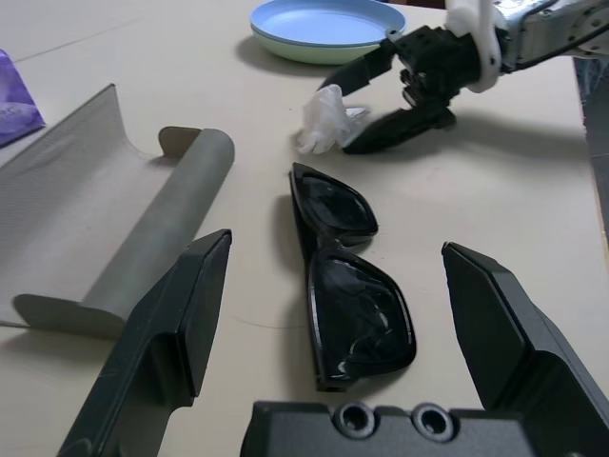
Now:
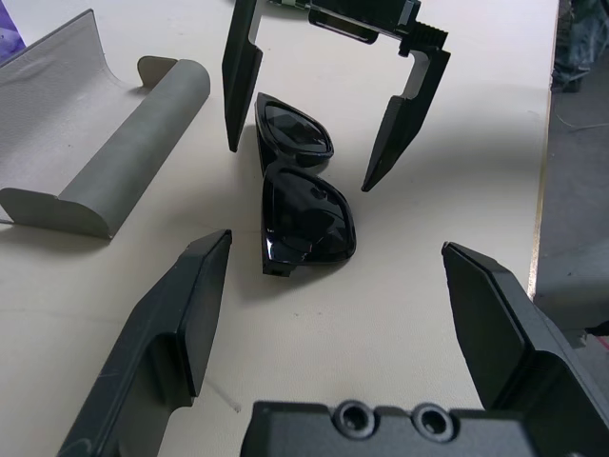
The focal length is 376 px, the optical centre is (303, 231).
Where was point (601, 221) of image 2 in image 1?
out of view
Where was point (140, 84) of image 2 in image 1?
[161, 153]
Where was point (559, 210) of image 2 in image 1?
hidden
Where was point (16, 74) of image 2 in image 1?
[36, 161]
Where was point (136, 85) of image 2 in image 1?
[157, 154]
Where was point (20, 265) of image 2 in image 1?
[35, 381]
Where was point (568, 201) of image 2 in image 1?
hidden
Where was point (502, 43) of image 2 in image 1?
[529, 92]
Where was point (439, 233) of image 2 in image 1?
hidden
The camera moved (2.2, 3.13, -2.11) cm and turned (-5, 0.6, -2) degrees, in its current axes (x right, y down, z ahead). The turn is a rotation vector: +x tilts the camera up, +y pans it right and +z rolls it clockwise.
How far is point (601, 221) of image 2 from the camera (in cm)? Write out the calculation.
Match in image 1: out of view, so can't triangulate
Depth ~ 121.5 cm
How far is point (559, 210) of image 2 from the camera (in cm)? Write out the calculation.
Match in image 1: hidden, so can't triangulate
Depth ~ 123.9 cm
